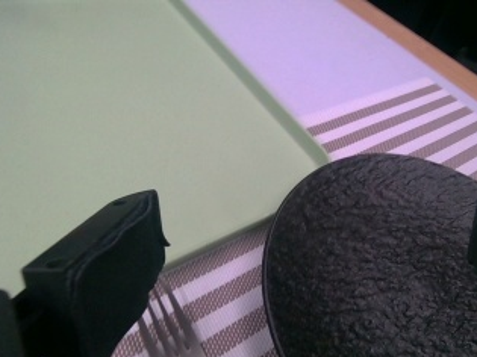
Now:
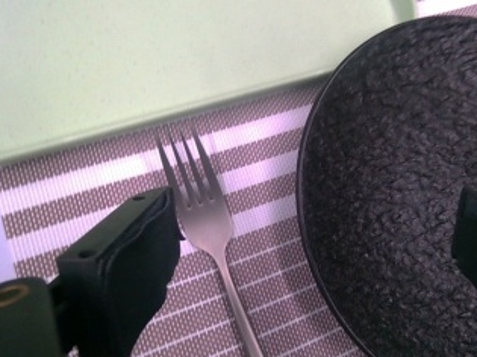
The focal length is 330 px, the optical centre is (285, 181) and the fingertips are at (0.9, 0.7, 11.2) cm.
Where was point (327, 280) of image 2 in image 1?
out of view
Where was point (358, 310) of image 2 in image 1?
out of view
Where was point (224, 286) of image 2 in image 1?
out of view
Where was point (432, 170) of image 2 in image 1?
[384, 273]
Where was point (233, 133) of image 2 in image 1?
[202, 282]
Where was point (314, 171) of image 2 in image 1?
[279, 296]
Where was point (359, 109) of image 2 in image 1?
[306, 236]
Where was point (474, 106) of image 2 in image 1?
[399, 214]
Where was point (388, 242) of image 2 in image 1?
[368, 350]
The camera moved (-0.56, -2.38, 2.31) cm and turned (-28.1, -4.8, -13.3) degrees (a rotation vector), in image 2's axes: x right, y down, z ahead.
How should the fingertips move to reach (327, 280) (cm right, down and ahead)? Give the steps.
In image 1: out of view, so can't triangulate
Estimated depth: about 15.1 cm
Right of the camera = (x - centre x) * depth / focal length = (327 - 285) * 15.1 / 330 = 1.9 cm
Down from the camera = (y - centre y) * depth / focal length = (280 - 181) * 15.1 / 330 = 4.5 cm
Offset = (right, down, depth) - fingertips = (1.9, 4.5, 15.1) - (0.9, 0.7, 11.2) = (1.0, 3.8, 3.9) cm
Is that point where the fingertips would close? no
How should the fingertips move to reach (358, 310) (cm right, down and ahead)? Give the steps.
In image 1: out of view, so can't triangulate
Estimated depth: about 15.3 cm
Right of the camera = (x - centre x) * depth / focal length = (358 - 285) * 15.3 / 330 = 3.4 cm
Down from the camera = (y - centre y) * depth / focal length = (310 - 181) * 15.3 / 330 = 6.0 cm
Offset = (right, down, depth) - fingertips = (3.4, 6.0, 15.3) - (0.9, 0.7, 11.2) = (2.5, 5.3, 4.1) cm
Is that point where the fingertips would close? no
